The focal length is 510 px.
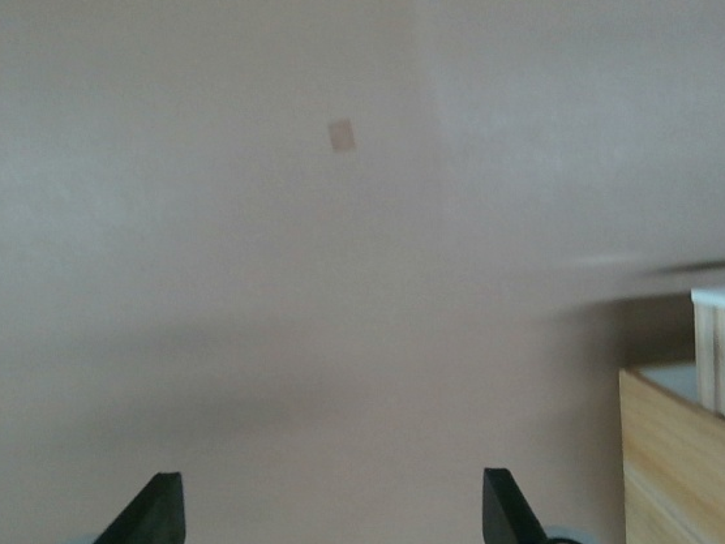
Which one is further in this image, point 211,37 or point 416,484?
point 416,484

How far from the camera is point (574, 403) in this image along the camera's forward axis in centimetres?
54.8

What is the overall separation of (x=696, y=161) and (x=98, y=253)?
2.080ft

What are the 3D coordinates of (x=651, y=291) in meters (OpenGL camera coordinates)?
(0.309, -0.021, -0.534)

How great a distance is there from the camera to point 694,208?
524 millimetres

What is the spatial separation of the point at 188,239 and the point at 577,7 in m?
0.46

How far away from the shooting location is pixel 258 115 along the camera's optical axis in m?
0.52

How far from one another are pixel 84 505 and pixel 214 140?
1.431 ft

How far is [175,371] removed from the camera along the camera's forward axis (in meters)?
0.55

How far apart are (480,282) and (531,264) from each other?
0.187 ft

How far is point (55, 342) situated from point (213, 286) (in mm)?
186

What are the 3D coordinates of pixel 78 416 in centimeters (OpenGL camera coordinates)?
(-31.5, -16.1, -55.6)

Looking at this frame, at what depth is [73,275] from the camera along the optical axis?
53.9 cm

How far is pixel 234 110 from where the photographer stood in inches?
20.47

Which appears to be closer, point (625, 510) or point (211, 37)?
point (211, 37)

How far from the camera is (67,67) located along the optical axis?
0.52m

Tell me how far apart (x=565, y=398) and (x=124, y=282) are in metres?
0.49

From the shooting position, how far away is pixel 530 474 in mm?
556

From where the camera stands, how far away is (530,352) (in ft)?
1.78

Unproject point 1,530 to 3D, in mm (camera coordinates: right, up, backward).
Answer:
(-413, -296, -570)
